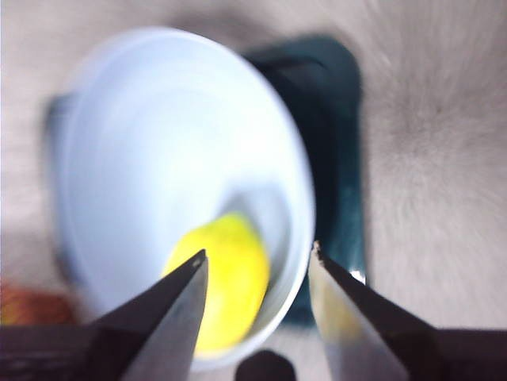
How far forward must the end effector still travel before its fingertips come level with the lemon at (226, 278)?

around 0.041 m

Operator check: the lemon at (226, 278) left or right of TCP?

left

